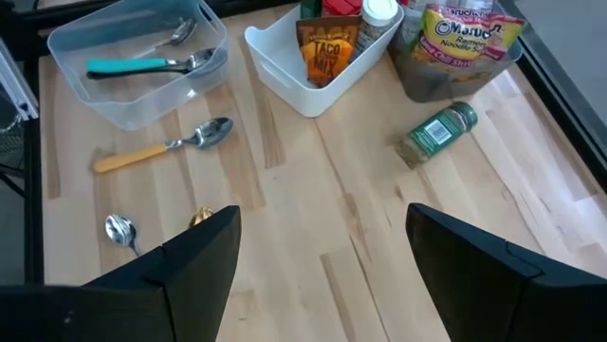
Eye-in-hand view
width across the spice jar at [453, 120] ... 4 centimetres.
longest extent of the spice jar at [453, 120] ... 11 centimetres.
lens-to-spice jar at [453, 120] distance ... 41 centimetres.
